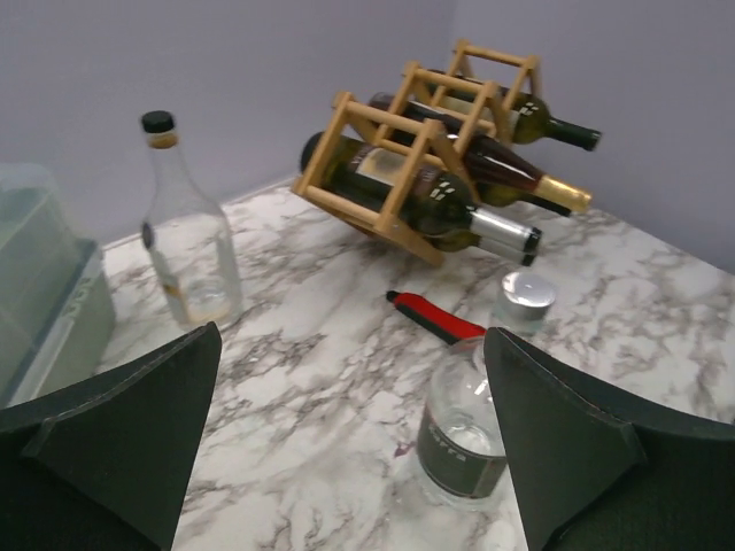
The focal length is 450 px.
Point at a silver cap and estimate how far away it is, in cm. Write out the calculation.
Location: (526, 297)
Endpoints: (500, 290), (553, 303)
Span in pixels = √((553 - 500)² + (303 - 290)²) = 55 px
Actual span ≈ 3.2 cm
Distance from the camera = focal length · actual span / span in pixels = 450 · 3.2 / 55 = 26.2 cm
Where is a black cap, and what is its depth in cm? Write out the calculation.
Location: (156, 121)
Endpoints: (141, 125), (174, 118)
Span in pixels = √((174 - 141)² + (125 - 118)²) = 34 px
Actual span ≈ 2.8 cm
Distance from the camera = focal length · actual span / span in pixels = 450 · 2.8 / 34 = 37.1 cm
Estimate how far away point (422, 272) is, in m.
0.65
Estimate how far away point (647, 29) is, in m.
0.67
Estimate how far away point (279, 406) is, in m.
0.48
